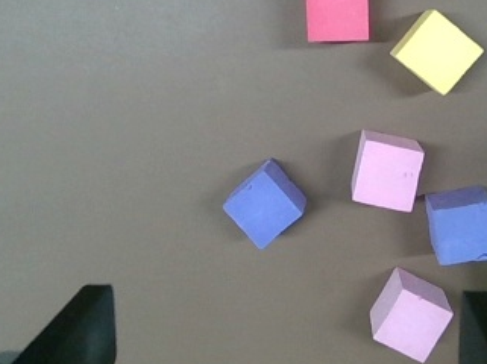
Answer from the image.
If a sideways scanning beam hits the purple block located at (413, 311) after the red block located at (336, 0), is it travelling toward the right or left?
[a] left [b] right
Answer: b
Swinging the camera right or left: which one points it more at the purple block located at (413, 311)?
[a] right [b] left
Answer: a
